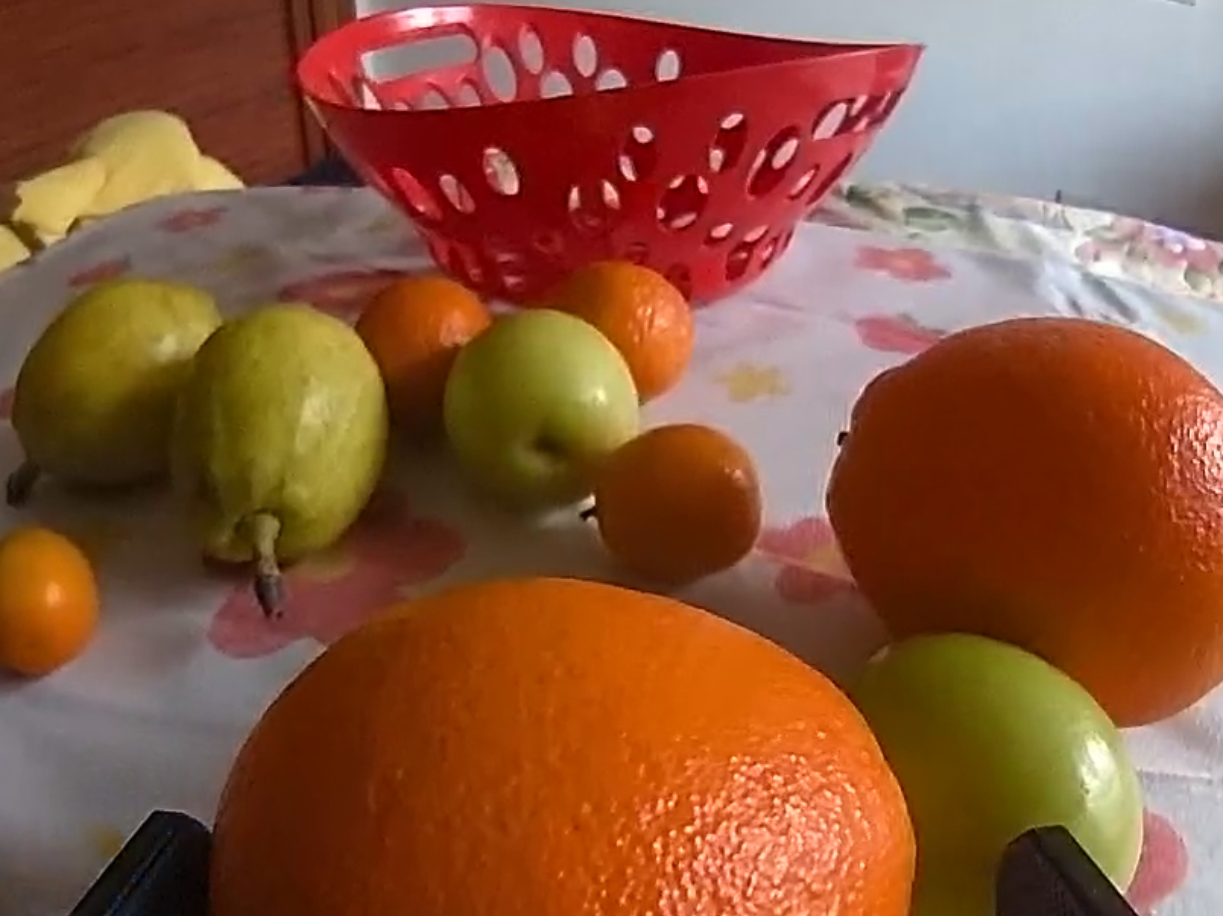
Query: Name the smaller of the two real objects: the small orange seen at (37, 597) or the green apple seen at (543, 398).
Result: The small orange
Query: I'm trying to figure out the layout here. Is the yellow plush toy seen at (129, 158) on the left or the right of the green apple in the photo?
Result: Left
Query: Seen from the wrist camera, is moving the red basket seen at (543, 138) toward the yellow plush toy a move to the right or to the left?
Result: Left
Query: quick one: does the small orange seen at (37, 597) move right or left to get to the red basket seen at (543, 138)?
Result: Right
